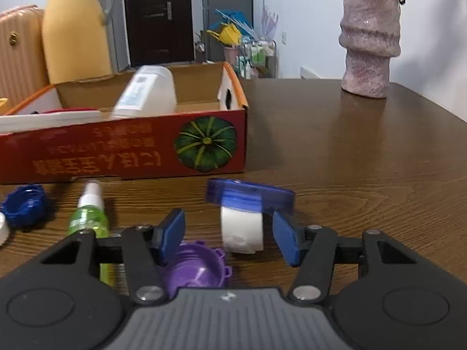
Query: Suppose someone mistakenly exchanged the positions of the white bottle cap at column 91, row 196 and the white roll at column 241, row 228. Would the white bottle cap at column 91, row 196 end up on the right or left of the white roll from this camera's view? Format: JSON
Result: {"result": "right"}
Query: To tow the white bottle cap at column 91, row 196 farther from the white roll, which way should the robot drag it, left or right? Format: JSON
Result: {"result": "left"}
